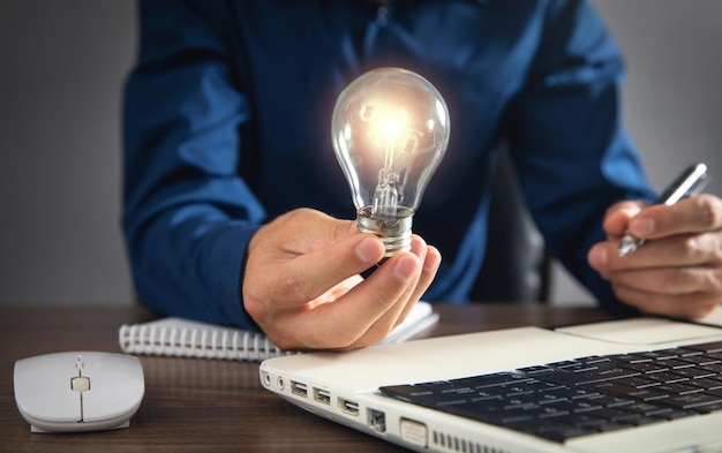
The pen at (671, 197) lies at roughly 91cm from the camera.
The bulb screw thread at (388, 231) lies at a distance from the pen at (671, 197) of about 32cm.
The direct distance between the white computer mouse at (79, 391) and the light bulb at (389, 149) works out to 20cm.
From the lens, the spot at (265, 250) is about 76cm away.
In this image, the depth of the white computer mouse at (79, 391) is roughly 65cm.
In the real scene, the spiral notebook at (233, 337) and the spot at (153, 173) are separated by 21cm, point to point.
